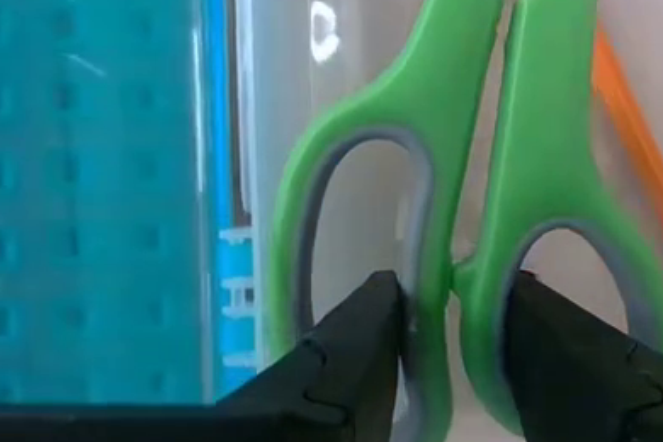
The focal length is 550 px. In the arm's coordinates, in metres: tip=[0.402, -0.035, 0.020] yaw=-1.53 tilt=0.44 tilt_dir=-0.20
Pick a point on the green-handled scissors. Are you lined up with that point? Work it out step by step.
Green-handled scissors: pixel (456, 184)
Where the gripper would land: (461, 299)
Offset right in the image ≈ -0.004 m
Offset up in the image ≈ 0.021 m
Image right, in the arm's axes = (cos(yaw), sin(yaw)) = (cos(-1.53), sin(-1.53)) = (0.041, -0.999)
Image up, in the arm's axes = (-sin(yaw), cos(yaw)) = (0.999, 0.041)
Move = offset right * image right + offset up * image up = -0.004 * (0.041, -0.999) + 0.021 * (0.999, 0.041) = (0.021, 0.005) m
New position = tip + move = (0.402, -0.035) + (0.021, 0.005) = (0.423, -0.030) m
Length of the move = sqrt(0.021^2 + 0.005^2) = 0.022 m
Lined up (within 0.02 m)? 0.022 >= 0.02, so no
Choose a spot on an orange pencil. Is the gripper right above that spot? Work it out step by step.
Orange pencil: pixel (662, 184)
Where the gripper would land: (461, 299)
Offset right in the image ≈ 0.056 m
Offset up in the image ≈ 0.026 m
Image right, in the arm's axes = (cos(yaw), sin(yaw)) = (cos(-1.53), sin(-1.53)) = (0.041, -0.999)
Image up, in the arm's axes = (-sin(yaw), cos(yaw)) = (0.999, 0.041)
Move = offset right * image right + offset up * image up = 0.056 * (0.041, -0.999) + 0.026 * (0.999, 0.041) = (0.028, -0.055) m
New position = tip + move = (0.402, -0.035) + (0.028, -0.055) = (0.430, -0.090) m
Length of the move = sqrt(0.028^2 + (-0.055)^2) = 0.062 m
Lined up (within 0.02 m)? 0.062 >= 0.02, so no
